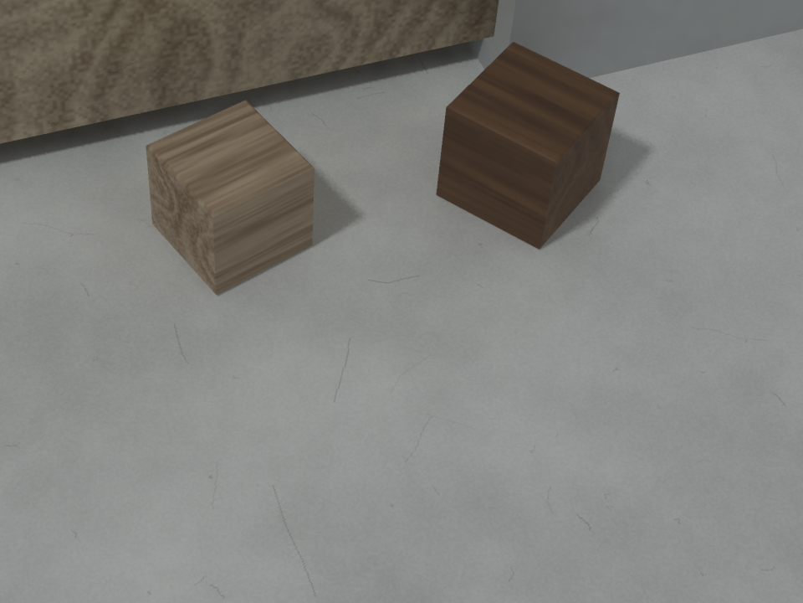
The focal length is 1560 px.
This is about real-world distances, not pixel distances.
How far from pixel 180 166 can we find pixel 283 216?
0.093ft

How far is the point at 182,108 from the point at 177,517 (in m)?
0.134

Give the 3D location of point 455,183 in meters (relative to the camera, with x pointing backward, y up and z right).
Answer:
(-0.411, 0.031, 0.014)

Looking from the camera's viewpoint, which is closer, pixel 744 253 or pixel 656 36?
pixel 744 253

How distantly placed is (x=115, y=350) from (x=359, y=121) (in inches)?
4.05

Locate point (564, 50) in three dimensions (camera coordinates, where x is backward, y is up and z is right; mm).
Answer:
(-441, 71, 46)

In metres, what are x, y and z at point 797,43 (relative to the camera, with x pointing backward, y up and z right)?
(-0.471, 0.078, 0.120)

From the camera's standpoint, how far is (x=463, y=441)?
367 millimetres

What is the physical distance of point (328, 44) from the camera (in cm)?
42.7

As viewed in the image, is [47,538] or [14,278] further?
[14,278]

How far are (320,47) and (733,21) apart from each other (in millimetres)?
125

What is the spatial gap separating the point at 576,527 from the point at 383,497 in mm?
44

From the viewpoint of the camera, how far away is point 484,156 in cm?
39.8

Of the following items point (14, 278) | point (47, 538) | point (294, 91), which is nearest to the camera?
point (47, 538)

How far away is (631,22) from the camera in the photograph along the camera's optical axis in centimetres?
44.4

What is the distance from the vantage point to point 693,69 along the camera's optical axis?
46.0 cm

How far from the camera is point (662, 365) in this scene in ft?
1.266

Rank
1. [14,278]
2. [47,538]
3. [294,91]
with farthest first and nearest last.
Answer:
1. [294,91]
2. [14,278]
3. [47,538]

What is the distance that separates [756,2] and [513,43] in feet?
0.295

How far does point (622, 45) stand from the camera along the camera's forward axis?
0.449 metres

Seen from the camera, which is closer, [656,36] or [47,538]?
[47,538]

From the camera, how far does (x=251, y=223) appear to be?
1.248ft

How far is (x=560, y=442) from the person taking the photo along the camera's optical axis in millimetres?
369
